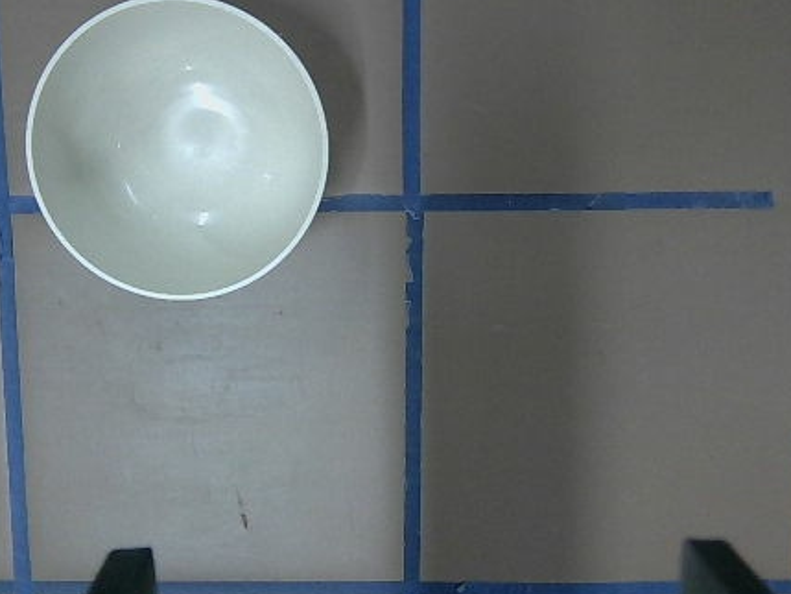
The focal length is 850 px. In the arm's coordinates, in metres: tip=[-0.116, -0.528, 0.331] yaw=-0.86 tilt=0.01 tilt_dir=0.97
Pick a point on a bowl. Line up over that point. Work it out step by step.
Bowl: at (179, 135)
Spot straight below the gripper: (373, 289)
Error right in the picture ~ -0.109 m
Error up in the picture ~ 0.093 m
Picture right, in the arm's axes = (cos(yaw), sin(yaw)) = (cos(-0.86), sin(-0.86)) = (0.652, -0.758)
Picture up, in the arm's axes = (-sin(yaw), cos(yaw)) = (0.758, 0.652)
Move = error right * picture right + error up * picture up = -0.109 * (0.652, -0.758) + 0.093 * (0.758, 0.652) = (-0.001, 0.143) m
Target = tip + move = (-0.116, -0.528) + (-0.001, 0.143) = (-0.117, -0.385) m
Distance to move = sqrt((-0.001)**2 + 0.143**2) = 0.143 m
Lined up before the move (within 0.02 m)? 0.143 >= 0.02, so no
